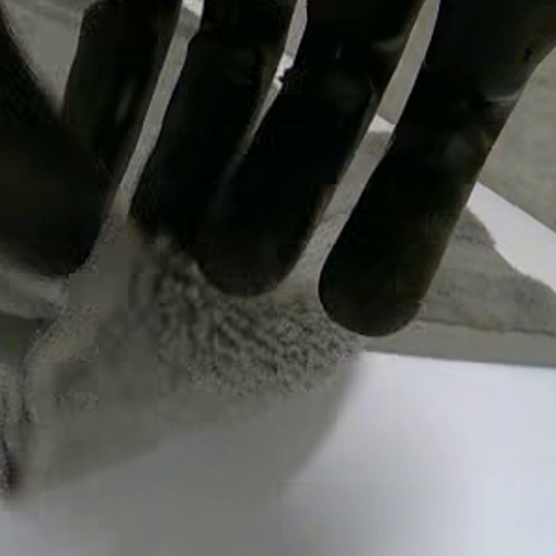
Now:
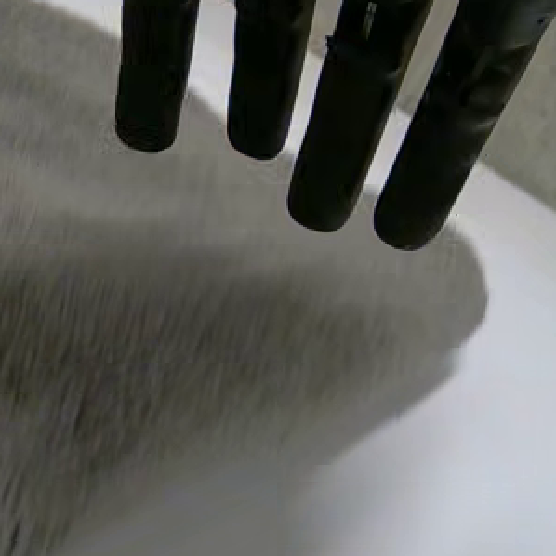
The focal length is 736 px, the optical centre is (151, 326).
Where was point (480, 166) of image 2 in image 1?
hidden
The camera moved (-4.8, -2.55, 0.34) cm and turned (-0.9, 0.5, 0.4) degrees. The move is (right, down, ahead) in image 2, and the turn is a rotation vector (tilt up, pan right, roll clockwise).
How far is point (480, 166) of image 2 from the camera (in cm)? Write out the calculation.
In image 1: hidden, so can't triangulate
Estimated depth ≈ 59.7 cm
